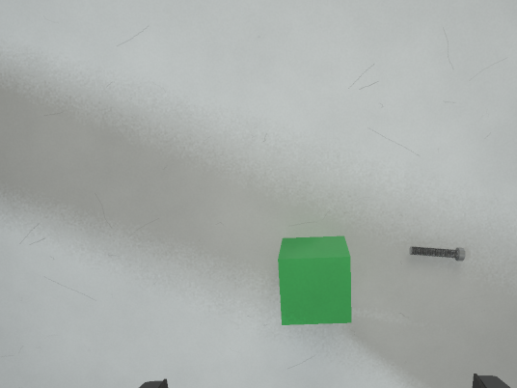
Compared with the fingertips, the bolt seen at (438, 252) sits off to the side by 0.06 m right.
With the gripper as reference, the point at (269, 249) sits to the left.
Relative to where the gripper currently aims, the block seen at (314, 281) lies 0.00 m left and 0.01 m up.
